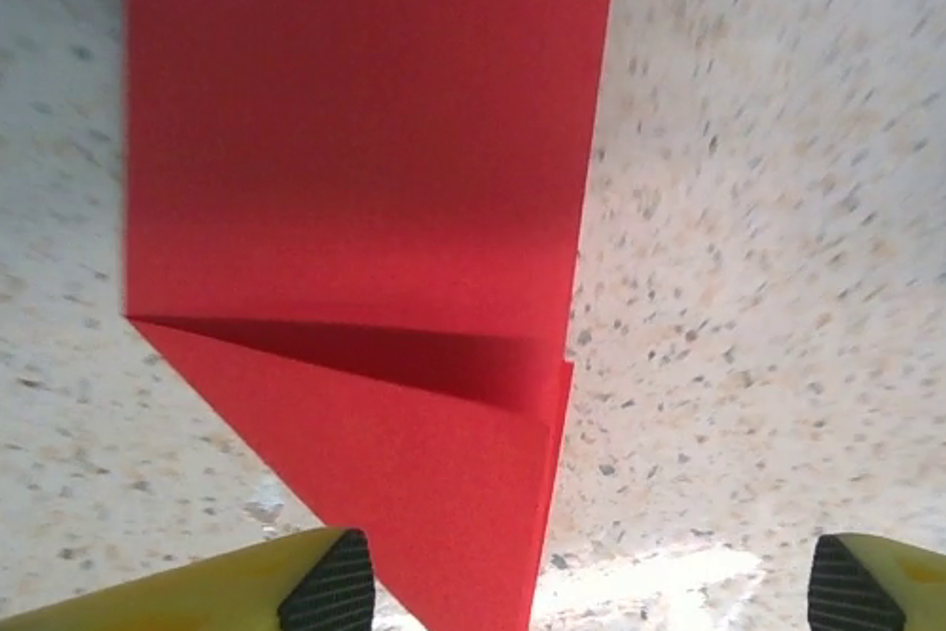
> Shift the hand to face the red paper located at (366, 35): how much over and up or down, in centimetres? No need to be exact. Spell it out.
left five centimetres / up five centimetres
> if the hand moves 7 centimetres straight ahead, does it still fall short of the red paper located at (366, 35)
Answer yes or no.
yes
